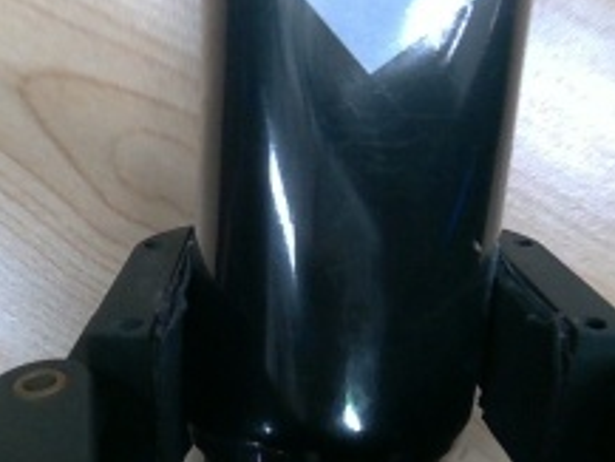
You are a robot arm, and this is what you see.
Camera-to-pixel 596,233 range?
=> Relative to the camera, pixel 596,233 sits at a depth of 11 centimeters.
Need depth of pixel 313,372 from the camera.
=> The estimated depth of pixel 313,372 from the camera is 7 centimeters.
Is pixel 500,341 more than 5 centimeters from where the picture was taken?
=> yep
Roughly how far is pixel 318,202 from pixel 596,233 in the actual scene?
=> The distance from pixel 318,202 to pixel 596,233 is 7 centimeters.
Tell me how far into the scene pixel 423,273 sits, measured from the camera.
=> The photo places pixel 423,273 at a depth of 7 centimeters.
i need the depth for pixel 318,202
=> The photo places pixel 318,202 at a depth of 7 centimeters.
